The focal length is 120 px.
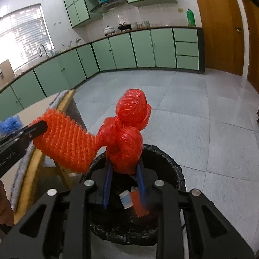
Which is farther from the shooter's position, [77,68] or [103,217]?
[77,68]

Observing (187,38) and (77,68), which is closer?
(187,38)

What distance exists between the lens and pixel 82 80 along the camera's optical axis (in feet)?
6.92

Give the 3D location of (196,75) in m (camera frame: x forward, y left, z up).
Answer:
(1.499, -1.008, 0.798)

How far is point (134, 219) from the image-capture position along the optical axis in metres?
0.41

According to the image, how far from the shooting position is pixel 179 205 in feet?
0.21

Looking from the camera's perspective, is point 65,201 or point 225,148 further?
point 225,148

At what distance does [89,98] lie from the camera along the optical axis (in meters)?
1.55

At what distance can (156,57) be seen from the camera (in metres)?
1.72

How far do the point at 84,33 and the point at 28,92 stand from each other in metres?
2.12

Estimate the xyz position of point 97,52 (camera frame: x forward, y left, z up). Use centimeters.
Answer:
(210.7, 65.0, 159.5)

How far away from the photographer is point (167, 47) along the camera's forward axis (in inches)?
58.96

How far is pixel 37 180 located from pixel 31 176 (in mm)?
14

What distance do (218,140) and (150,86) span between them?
1035 mm

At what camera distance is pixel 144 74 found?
1.82 metres

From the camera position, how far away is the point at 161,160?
39.1cm

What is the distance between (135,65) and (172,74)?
734 mm
